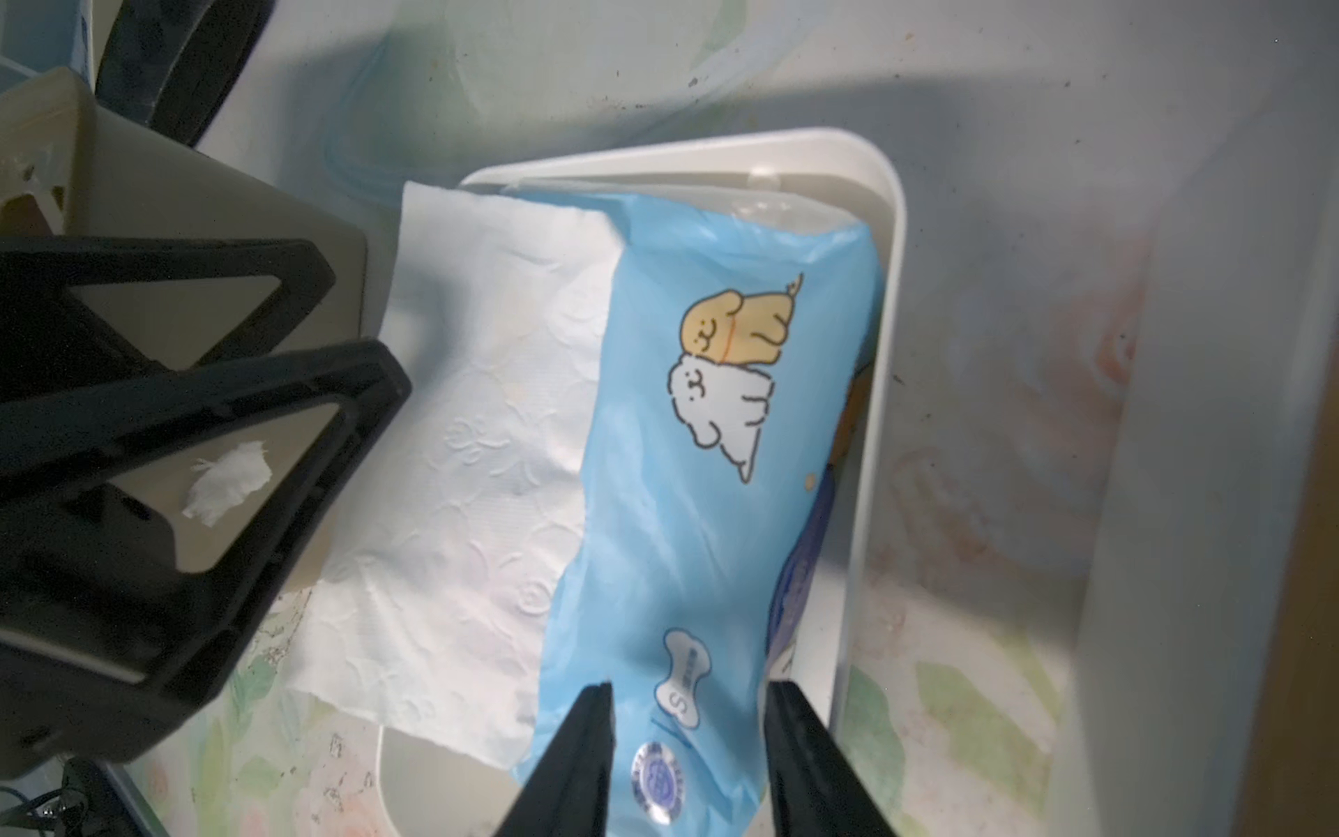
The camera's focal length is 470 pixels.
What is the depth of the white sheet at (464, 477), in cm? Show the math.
Physical span ≈ 13.8 cm
Edge pixels: (400, 731), (533, 204)
Span in the image = √((533 − 400)² + (731 − 204)²) = 544 px
Depth = focal length × physical span ÷ span in the image = 470 × 13.8 ÷ 544 = 11.9 cm
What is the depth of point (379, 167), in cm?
24.3
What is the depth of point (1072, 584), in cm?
12.1
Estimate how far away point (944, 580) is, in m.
0.132
